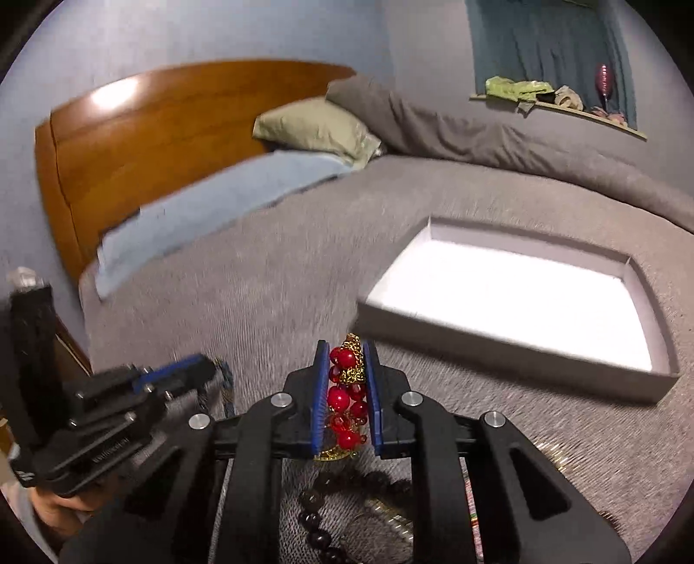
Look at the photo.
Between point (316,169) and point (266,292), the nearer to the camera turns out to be point (266,292).
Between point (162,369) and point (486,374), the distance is 8.7 inches.
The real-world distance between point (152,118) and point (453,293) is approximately 38.9 inches.
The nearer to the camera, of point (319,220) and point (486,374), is point (486,374).
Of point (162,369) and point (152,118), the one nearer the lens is point (162,369).
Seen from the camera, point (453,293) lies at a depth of 9.6 inches.
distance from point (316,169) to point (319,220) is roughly 13.0 inches
